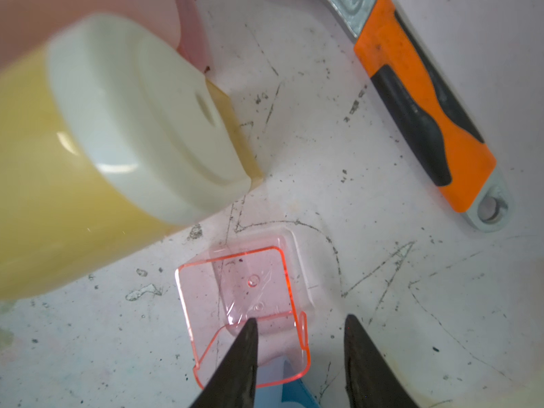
My fingers reach the yellow pencil sharpener at (27, 195) once I move 51 mm left, 69 mm up and 24 mm back.
